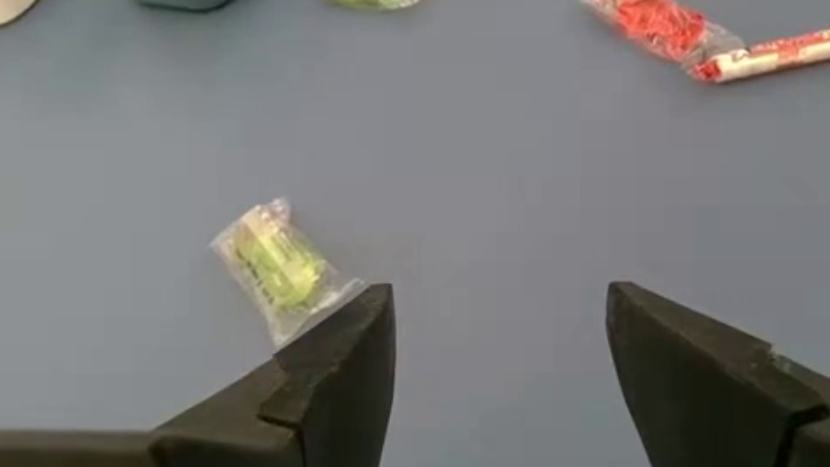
Quick check: fingertips to the green sweet near (x=275, y=261), along the approach axis, how far in centimetres?
10.4cm

Please report the left/right offset of the green sweet near (x=275, y=261) from the gripper. I need it in centimetres.
7.6cm left

